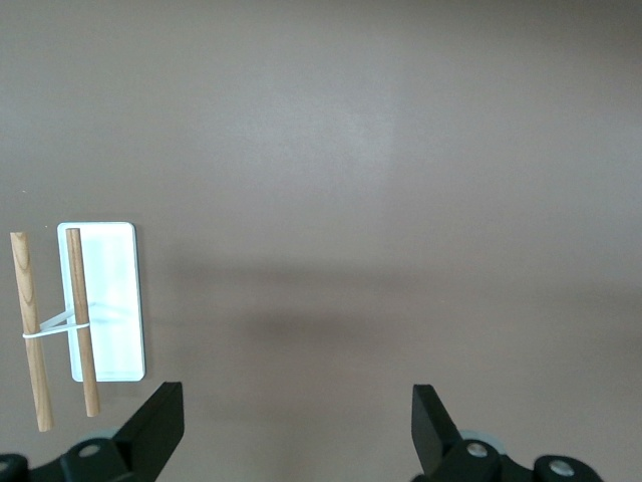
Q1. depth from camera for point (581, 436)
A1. about 62.2 cm

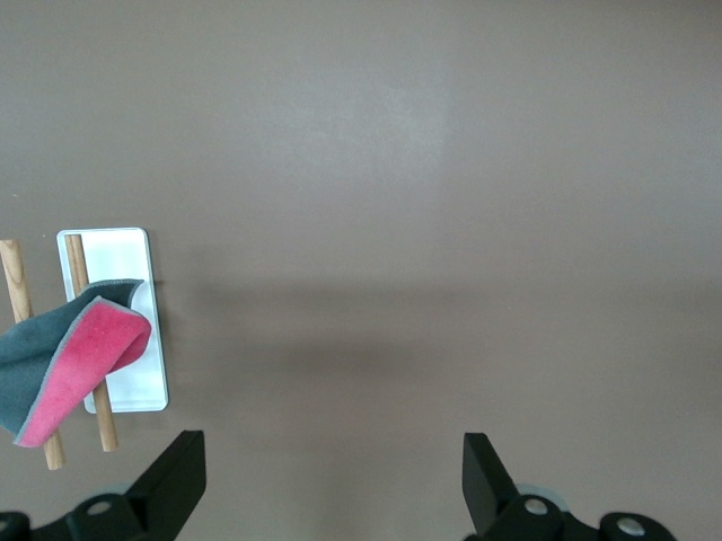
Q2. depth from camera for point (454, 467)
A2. about 60.2 cm

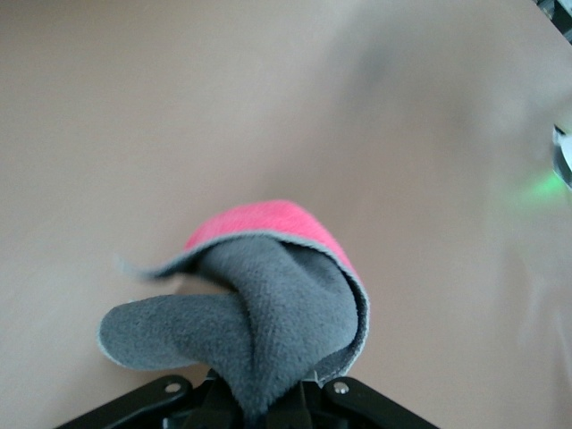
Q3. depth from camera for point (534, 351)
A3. about 54.2 cm

